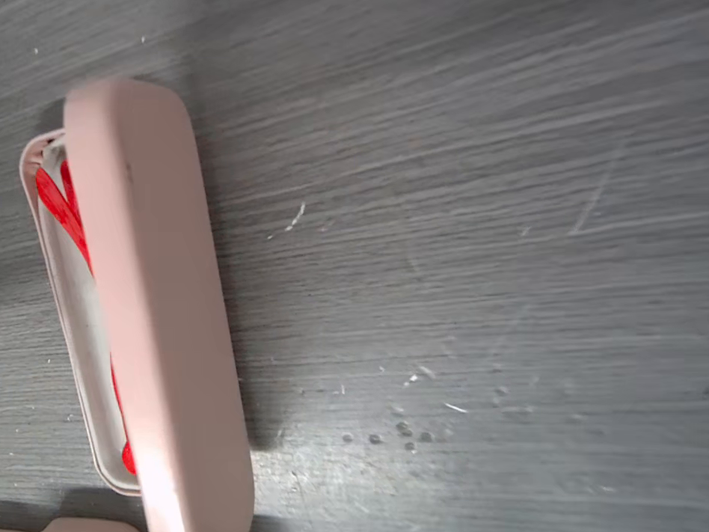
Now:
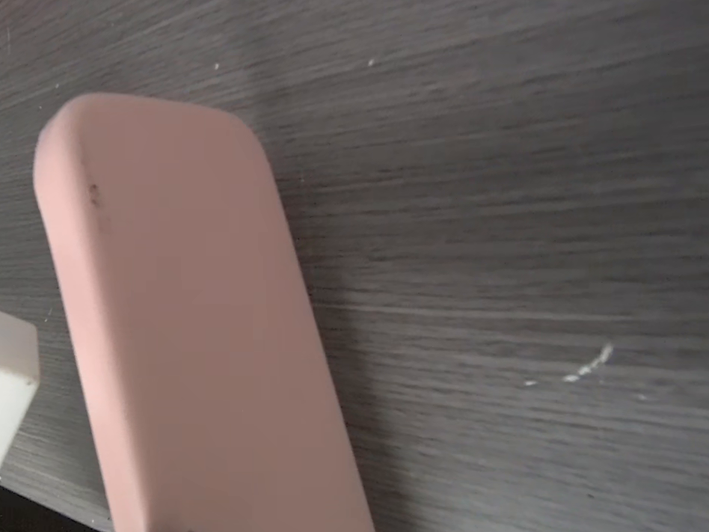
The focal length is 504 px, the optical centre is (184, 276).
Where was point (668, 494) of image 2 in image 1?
[343, 281]
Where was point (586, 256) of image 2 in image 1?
[284, 151]
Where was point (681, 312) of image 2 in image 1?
[331, 175]
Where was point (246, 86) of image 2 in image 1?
[62, 64]
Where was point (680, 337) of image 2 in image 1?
[333, 190]
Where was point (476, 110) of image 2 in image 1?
[211, 67]
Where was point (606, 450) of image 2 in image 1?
[313, 265]
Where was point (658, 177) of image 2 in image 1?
[308, 98]
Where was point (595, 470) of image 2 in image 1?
[310, 279]
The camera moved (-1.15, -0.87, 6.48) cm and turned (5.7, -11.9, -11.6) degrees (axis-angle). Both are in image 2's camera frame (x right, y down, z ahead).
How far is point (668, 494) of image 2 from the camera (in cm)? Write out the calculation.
Match in image 1: (343, 281)
Lens distortion: small, but non-square pixels can throw off triangulation
Depth by eye: about 11.2 cm
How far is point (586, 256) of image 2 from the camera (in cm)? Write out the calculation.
Match in image 1: (284, 151)
Lens distortion: small, but non-square pixels can throw off triangulation
Depth by eye: about 11.8 cm
